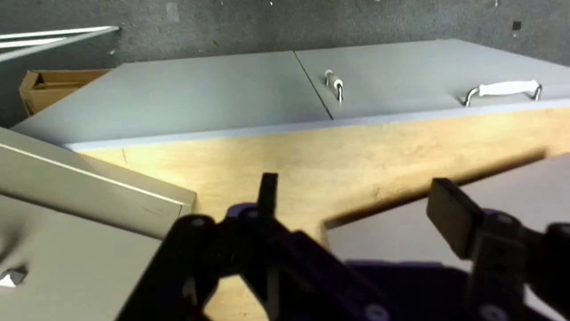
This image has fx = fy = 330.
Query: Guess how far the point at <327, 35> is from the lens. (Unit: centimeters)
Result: 121.3
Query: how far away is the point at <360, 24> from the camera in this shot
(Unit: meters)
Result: 1.208
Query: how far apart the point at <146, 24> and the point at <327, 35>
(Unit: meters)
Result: 0.646
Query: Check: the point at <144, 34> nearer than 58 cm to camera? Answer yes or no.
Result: No.
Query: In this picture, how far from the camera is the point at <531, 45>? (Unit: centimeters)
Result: 133.1
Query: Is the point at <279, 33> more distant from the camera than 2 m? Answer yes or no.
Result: No.
